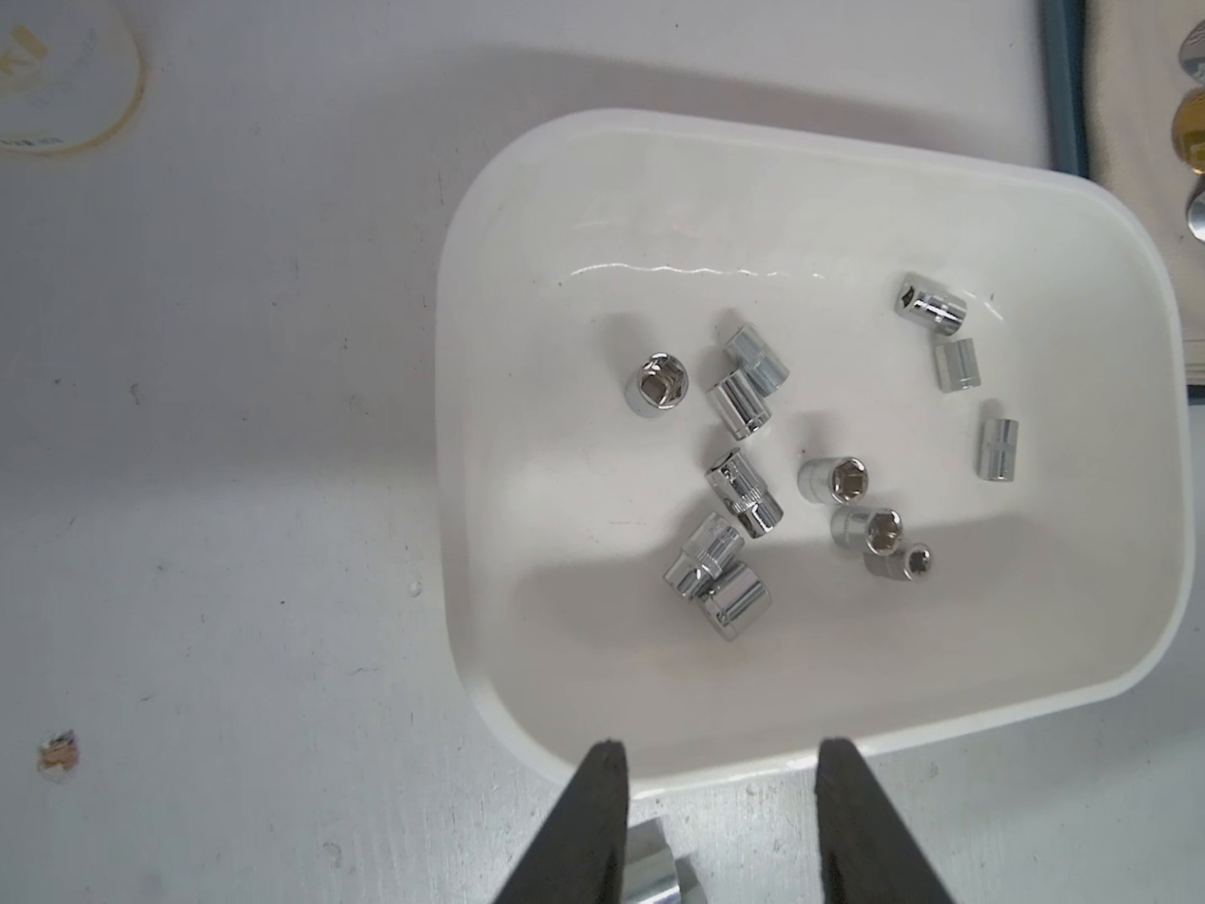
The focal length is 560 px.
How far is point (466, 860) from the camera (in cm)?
18.8
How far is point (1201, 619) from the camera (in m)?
0.29
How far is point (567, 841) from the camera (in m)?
0.07
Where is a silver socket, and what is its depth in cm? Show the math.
Location: (834, 480)
Opposite edges: (797, 480), (868, 480)
Size in the image = 868 - 797 = 71 px
True size ≈ 2.8 cm
Distance = focal length × true size / size in the image = 560 × 2.8 / 71 = 22.1 cm
